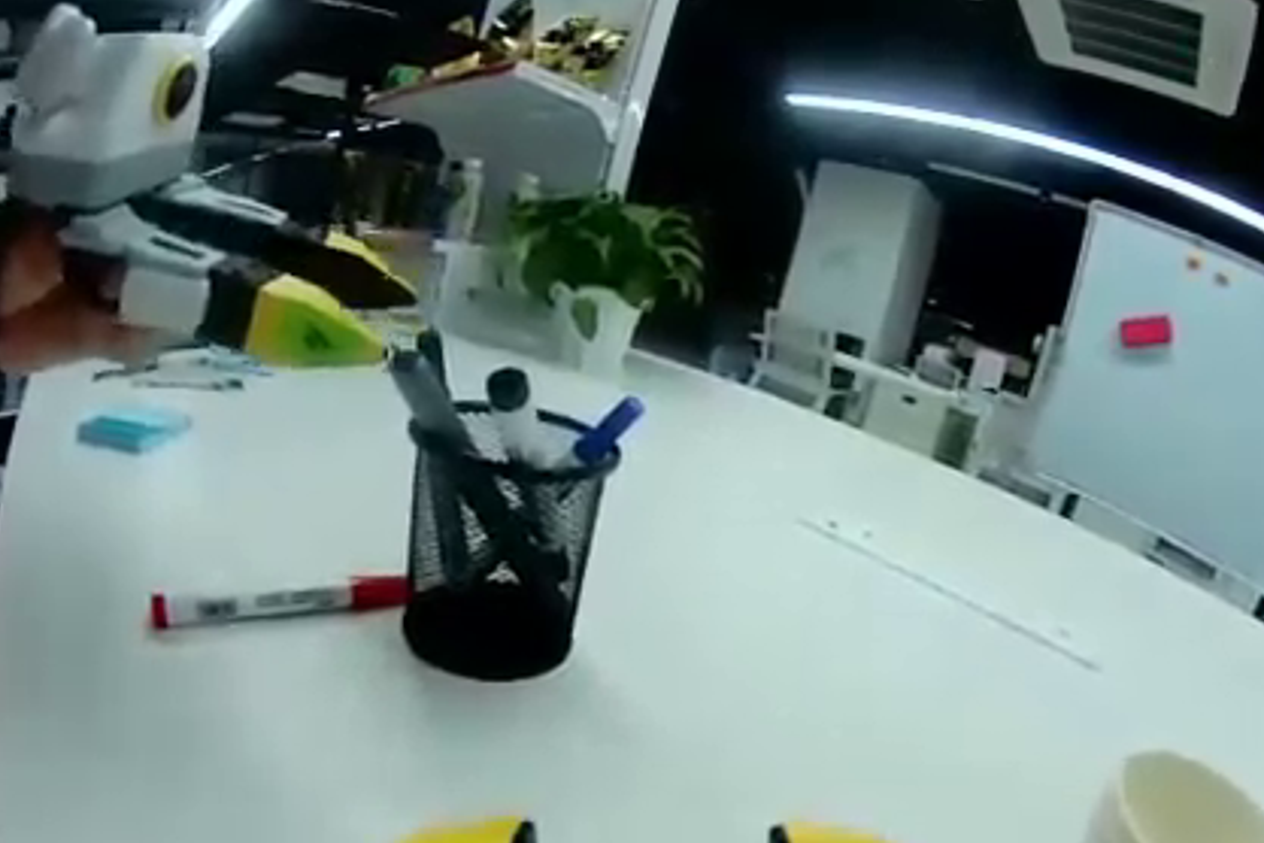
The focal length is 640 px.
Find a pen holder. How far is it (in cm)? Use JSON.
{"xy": [498, 532], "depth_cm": 23.4}
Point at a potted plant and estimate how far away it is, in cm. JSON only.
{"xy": [601, 259], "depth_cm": 92.2}
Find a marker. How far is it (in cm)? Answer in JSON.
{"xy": [371, 592], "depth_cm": 28.1}
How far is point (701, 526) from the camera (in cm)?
49.4
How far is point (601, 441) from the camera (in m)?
0.26
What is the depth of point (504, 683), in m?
0.26
